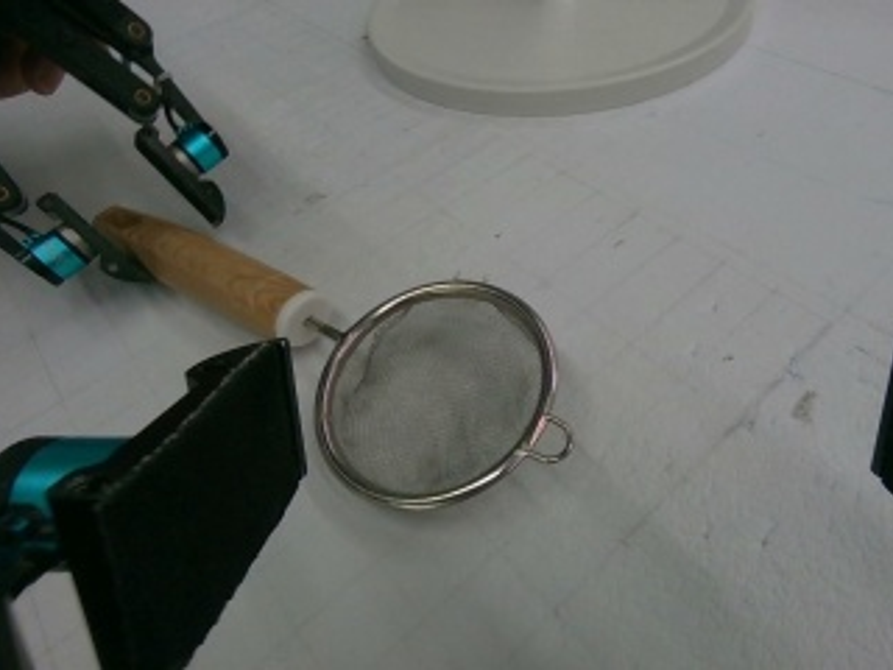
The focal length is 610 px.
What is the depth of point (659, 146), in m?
0.248
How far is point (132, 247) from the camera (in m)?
0.217
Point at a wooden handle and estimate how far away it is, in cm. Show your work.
Position in the image: (241, 286)
Opposite edges: (185, 291), (212, 238)
Span in the image = sqrt((212 - 185)**2 + (291 - 238)**2) = 59 px
Actual span ~ 2.0 cm
Distance from the camera = focal length * actual span / span in the image = 610 * 2.0 / 59 = 20.7 cm
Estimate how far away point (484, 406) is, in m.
0.176
